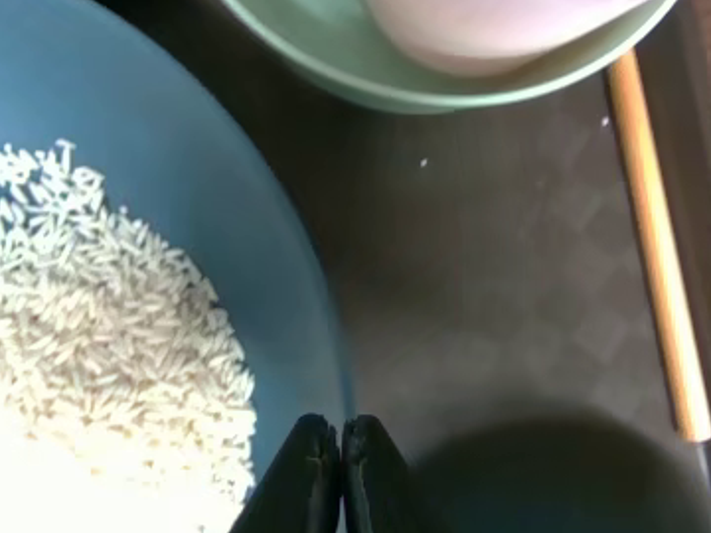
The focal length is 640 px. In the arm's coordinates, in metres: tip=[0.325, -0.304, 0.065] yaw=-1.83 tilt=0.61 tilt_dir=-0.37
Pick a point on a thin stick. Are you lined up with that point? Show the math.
Thin stick: at (664, 269)
Going straight down, the gripper lands at: (313, 411)
Offset right in the picture ≈ 0.094 m
Offset up in the picture ≈ 0.033 m
Picture right, in the arm's axes = (cos(yaw), sin(yaw)) = (cos(-1.83), sin(-1.83)) = (-0.256, -0.967)
Picture up, in the arm's axes = (-sin(yaw), cos(yaw)) = (0.967, -0.256)
Move = offset right * picture right + offset up * picture up = 0.094 * (-0.256, -0.967) + 0.033 * (0.967, -0.256) = (0.008, -0.099) m
New position = tip + move = (0.325, -0.304) + (0.008, -0.099) = (0.333, -0.403) m
Distance to move = sqrt(0.008^2 + (-0.099)^2) = 0.099 m
Lined up (within 0.02 m)? 0.099 >= 0.02, so no
